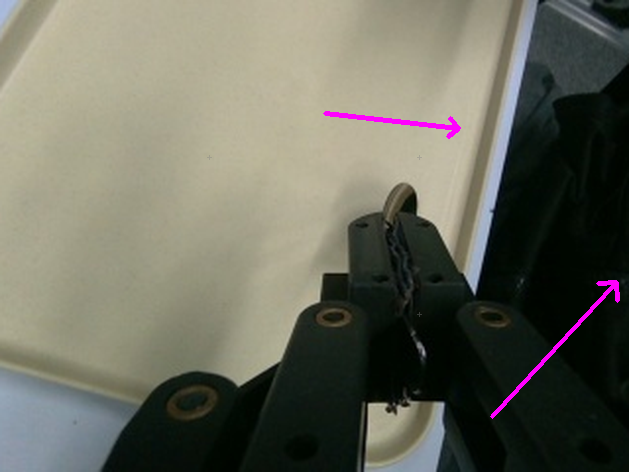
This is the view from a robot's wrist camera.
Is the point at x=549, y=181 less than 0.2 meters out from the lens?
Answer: no
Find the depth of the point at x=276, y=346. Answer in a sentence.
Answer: From the lens, the point at x=276, y=346 is about 0.219 meters away.
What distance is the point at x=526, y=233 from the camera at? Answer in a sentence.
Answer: Looking through the camera, the point at x=526, y=233 is about 0.264 meters away.
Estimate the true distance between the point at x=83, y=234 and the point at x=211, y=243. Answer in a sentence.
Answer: The distance of the point at x=83, y=234 from the point at x=211, y=243 is about 0.060 meters.
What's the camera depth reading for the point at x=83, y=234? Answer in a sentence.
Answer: The camera sees the point at x=83, y=234 at a depth of 0.217 meters.
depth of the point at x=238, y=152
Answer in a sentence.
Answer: The z-distance from the camera to the point at x=238, y=152 is 0.241 meters.
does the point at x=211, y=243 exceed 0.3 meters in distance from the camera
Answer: no
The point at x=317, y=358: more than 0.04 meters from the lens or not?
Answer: yes
